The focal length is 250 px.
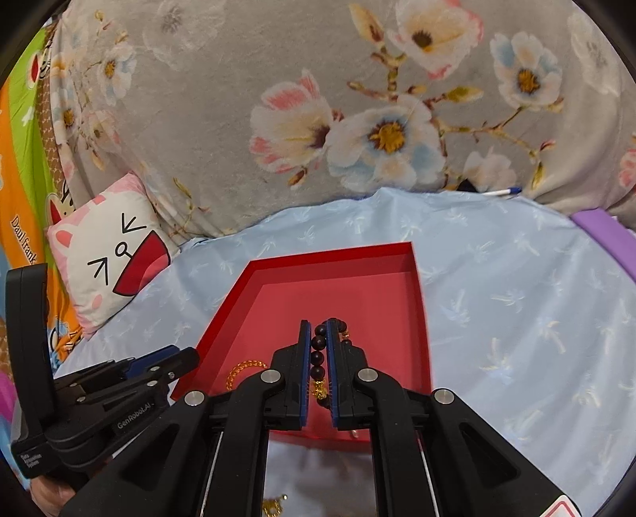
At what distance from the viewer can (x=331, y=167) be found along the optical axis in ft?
1.485

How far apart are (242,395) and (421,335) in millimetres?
209

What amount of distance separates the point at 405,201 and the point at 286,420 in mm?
420

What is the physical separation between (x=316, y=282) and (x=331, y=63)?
35.7 cm

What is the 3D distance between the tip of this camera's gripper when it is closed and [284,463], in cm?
14.5

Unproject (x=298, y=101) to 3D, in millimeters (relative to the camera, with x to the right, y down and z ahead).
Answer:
(-36, -287, 355)

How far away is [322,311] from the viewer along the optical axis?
0.312 metres

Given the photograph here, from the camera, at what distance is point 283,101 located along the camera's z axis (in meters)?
0.356

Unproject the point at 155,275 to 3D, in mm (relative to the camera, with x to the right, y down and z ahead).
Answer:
(-410, 19, 518)

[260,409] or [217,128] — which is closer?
[260,409]

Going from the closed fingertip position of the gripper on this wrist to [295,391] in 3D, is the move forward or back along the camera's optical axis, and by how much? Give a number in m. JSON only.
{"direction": "back", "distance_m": 0.054}

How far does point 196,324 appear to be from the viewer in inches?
14.02

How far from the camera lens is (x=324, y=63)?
0.972 ft

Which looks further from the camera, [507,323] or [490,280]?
[490,280]

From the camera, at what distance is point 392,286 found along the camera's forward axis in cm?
31.2

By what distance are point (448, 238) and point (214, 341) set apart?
355 mm

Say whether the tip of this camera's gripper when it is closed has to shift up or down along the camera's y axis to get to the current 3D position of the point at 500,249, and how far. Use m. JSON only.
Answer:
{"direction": "up", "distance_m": 0.063}

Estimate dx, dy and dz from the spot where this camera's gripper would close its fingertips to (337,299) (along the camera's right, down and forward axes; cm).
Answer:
(2.2, 0.6, 19.3)

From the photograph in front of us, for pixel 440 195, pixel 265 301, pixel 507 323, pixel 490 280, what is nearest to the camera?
pixel 507 323

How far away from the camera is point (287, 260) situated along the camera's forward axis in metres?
0.359

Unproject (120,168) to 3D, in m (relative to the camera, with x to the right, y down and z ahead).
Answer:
(-0.608, -0.302, 0.520)

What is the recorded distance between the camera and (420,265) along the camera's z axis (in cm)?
32.5

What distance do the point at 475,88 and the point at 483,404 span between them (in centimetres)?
45.2

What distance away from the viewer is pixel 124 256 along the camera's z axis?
0.461m

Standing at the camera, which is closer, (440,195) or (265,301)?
(265,301)

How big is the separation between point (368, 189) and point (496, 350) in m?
0.381

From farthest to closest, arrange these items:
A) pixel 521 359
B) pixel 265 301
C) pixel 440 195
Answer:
1. pixel 440 195
2. pixel 265 301
3. pixel 521 359
